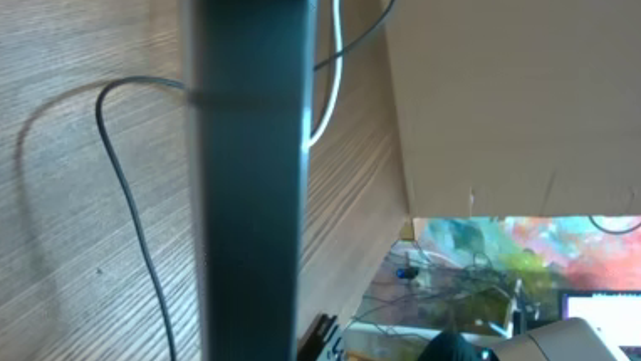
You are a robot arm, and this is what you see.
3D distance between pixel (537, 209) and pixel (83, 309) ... 77 centimetres
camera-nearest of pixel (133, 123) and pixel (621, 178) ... pixel (133, 123)
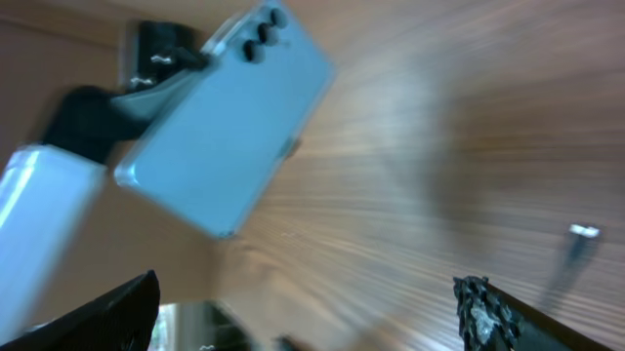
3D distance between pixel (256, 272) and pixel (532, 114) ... 62 centimetres
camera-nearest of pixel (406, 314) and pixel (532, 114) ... pixel (532, 114)
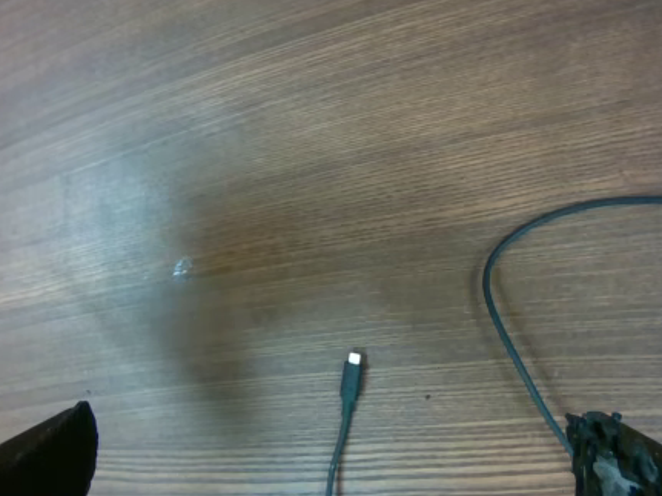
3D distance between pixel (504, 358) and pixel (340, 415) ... 11 centimetres
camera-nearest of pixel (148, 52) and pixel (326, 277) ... pixel (326, 277)
